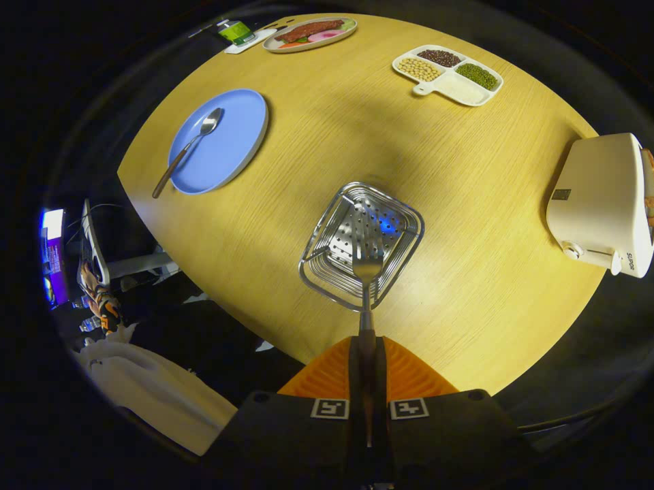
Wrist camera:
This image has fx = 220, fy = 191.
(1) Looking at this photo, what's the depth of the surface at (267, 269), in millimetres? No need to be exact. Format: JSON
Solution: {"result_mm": 303}
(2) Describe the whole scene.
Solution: A wide-angle view looks down on a light wooden table, where a gripper with orange fingers holds a fork over a perforated metal basket. A blue plate with a spoon is on the left, a white toaster is on the right, and a plate of food and a divided white dish of beans are toward the far side. Beyond the table on the left, there is a lit screen in a dark area.
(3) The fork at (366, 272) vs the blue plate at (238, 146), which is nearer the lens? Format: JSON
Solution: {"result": "fork"}
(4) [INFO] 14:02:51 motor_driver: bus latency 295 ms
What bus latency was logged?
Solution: The logged bus latency was 295 ms.
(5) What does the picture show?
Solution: A gripper holds a fork over a metal basket on a wooden table, with a blue plate, other dishes and a toaster around it.
